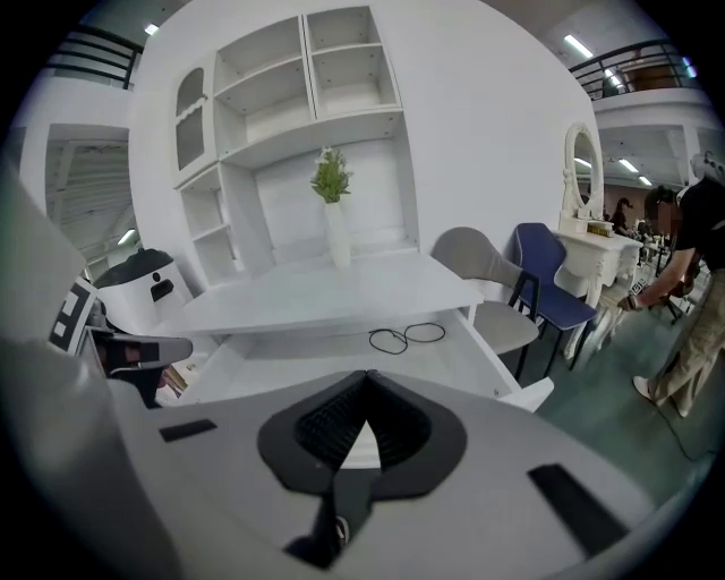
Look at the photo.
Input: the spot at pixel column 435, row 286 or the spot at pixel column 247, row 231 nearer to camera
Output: Pretty sure it's the spot at pixel column 435, row 286.
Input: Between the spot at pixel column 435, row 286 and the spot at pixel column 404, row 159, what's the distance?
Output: It's about 499mm.
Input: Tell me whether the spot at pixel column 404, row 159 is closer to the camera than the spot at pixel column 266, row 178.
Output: yes
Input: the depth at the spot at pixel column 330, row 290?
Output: About 399mm from the camera.
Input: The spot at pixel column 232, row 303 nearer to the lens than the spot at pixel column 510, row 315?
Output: yes
